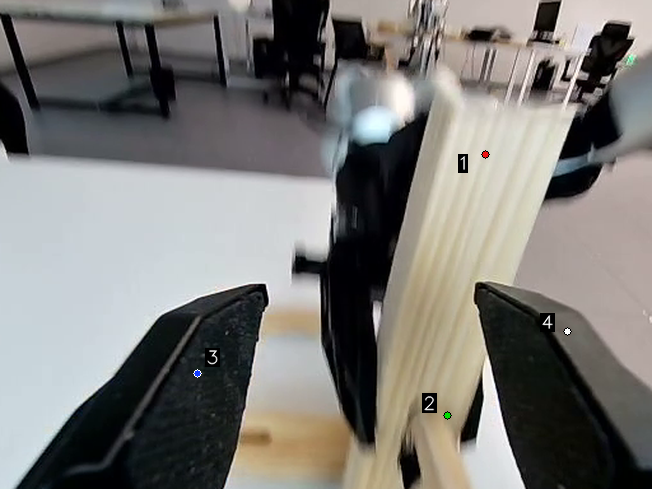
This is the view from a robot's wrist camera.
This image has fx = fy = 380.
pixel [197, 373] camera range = 68 millimetres
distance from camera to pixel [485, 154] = 111 millimetres
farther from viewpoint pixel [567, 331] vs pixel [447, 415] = pixel [447, 415]
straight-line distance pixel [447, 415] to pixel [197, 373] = 109 millimetres
